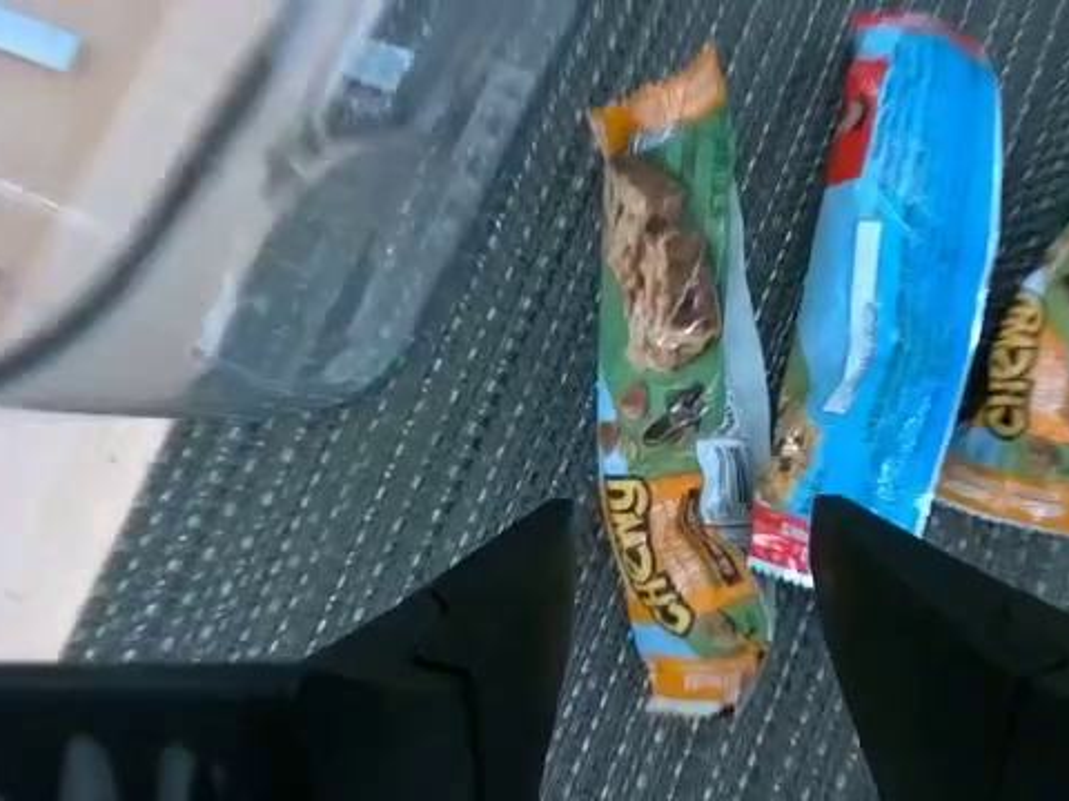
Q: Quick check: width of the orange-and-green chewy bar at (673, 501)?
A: About 3.5 centimeters.
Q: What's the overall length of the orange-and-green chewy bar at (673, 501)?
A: Approximately 13.8 centimeters.
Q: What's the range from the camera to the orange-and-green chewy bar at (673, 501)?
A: The depth is 14.5 centimeters.
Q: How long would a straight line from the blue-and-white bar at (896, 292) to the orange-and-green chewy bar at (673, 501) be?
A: ~6.5 centimeters
